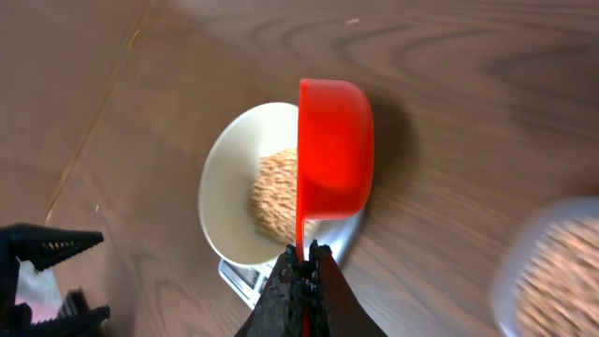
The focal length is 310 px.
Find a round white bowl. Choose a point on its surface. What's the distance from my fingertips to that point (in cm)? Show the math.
Where the fingertips would meet: at (296, 278), depth ≈ 9.5 cm
Round white bowl: at (260, 134), depth ≈ 36.1 cm
Forward = object depth − fingertip depth = 36.1 − 9.5 = 26.6 cm
Right of the fingertips ≈ -4.3 cm
Down from the fingertips ≈ -7.4 cm
Straight-line distance = √(forward² + right² + down²) = √(26.6² + (-4.3)² + (-7.4)²) = 27.9 cm
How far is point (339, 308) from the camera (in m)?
0.061
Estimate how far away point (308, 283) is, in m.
0.078
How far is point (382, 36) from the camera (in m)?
0.389
